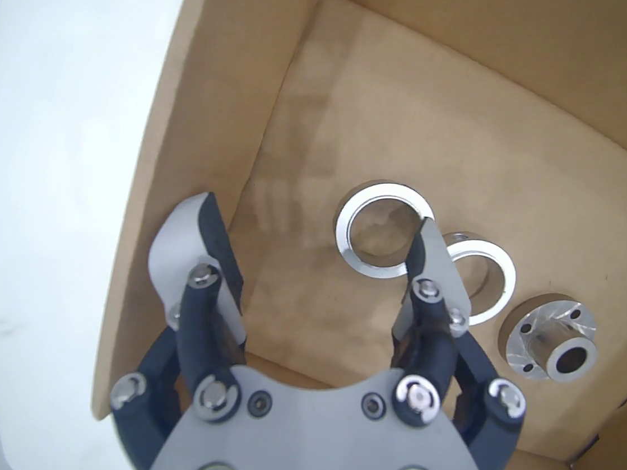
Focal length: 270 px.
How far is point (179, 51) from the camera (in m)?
0.07
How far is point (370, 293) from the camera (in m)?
0.15
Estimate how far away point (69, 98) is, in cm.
13.2
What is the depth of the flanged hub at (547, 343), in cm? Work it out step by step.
Real size ≈ 4.5 cm
Edges: (545, 295), (550, 379)
Size in pixels = √((550 - 545)² + (379 - 295)²) = 84 px
Depth = focal length · real size / size in pixels = 270 · 4.5 / 84 = 14.5 cm
